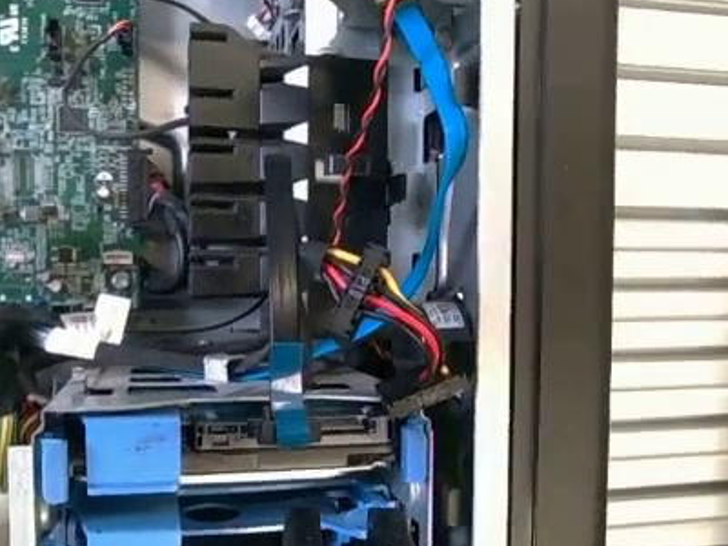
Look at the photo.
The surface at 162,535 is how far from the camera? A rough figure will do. ~20 cm
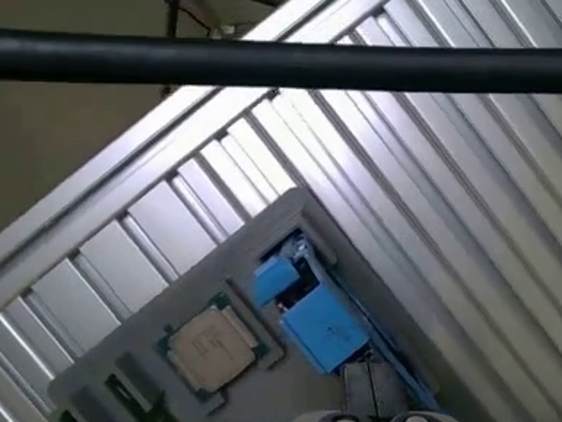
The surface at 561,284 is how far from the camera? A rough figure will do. ~35 cm
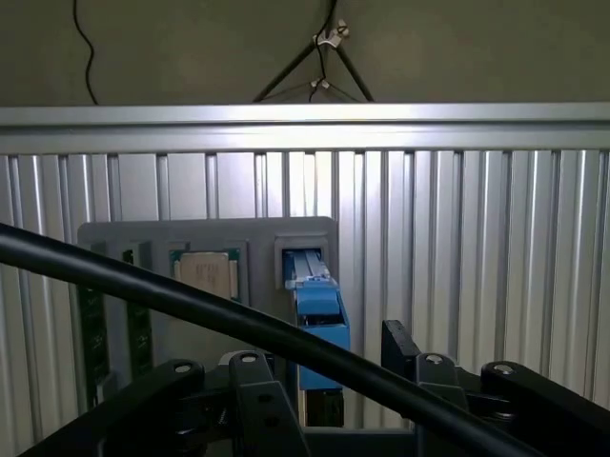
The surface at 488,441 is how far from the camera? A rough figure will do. ~7 cm
